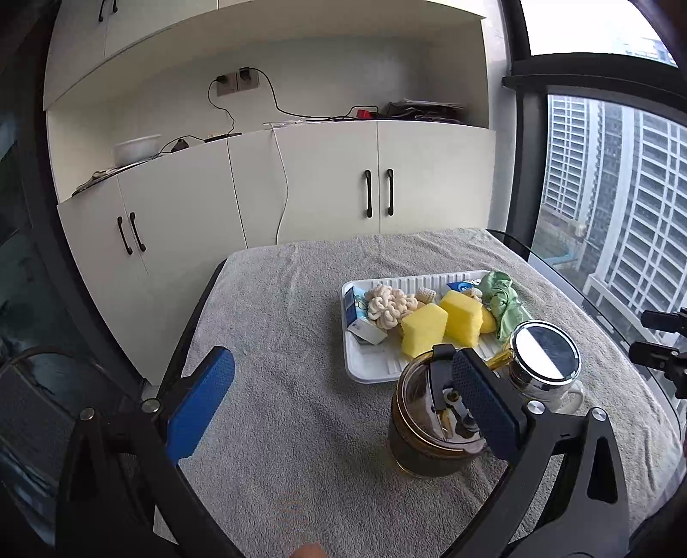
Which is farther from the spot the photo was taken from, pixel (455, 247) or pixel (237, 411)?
Pixel (455, 247) lies farther out.
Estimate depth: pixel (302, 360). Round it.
Somewhere near 0.33 meters.
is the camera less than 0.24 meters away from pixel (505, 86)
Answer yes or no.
No
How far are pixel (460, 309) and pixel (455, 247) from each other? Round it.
They're about 0.32 meters apart.
